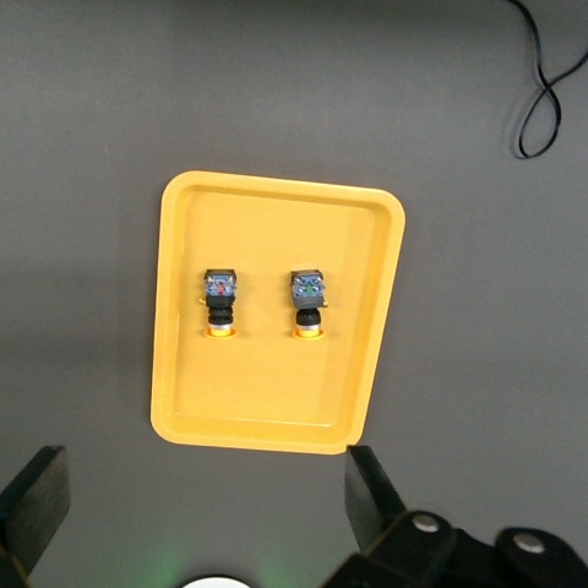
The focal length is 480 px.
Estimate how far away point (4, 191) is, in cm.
52.8
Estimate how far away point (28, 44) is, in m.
0.485
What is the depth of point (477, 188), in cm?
53.3
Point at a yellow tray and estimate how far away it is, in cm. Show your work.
Pixel: (259, 388)
Opposite edges: (157, 304), (383, 326)
Apparent size = √((383 - 157)² + (326 - 304)²) = 227 px
Actual size ≈ 26.4 cm
Distance from the camera = focal length · actual size / apparent size = 480 · 26.4 / 227 = 55.8 cm
